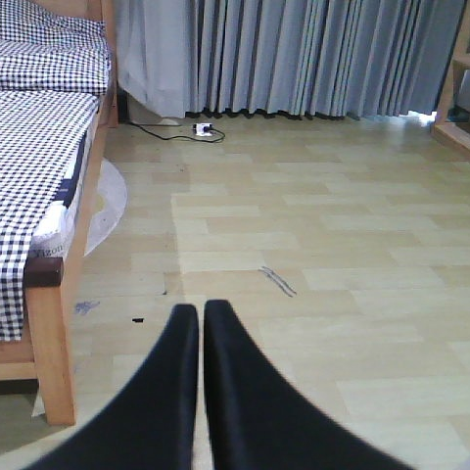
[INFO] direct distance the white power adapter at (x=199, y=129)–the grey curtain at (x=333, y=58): 38.8 inches
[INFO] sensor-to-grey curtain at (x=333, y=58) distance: 121.1 inches
